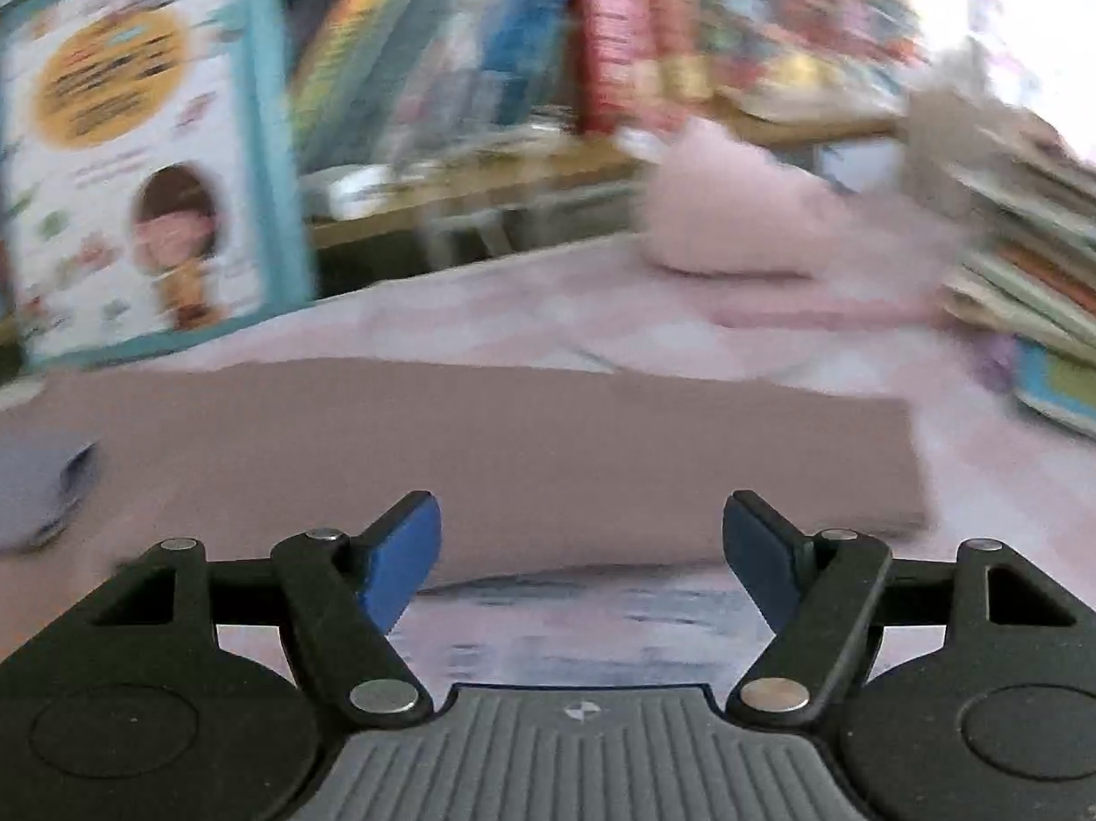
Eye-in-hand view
For the taupe-pink cloth at (548,468) versus the pink plush, closer to the camera is the taupe-pink cloth.
The real width of the pink plush is roughly 7 centimeters.
The vector from the taupe-pink cloth at (548,468) to the pink plush at (721,208) has a length of 16 centimeters.
From the viewpoint of this photo, the lavender cloth at (29,500) is 22 centimeters away.
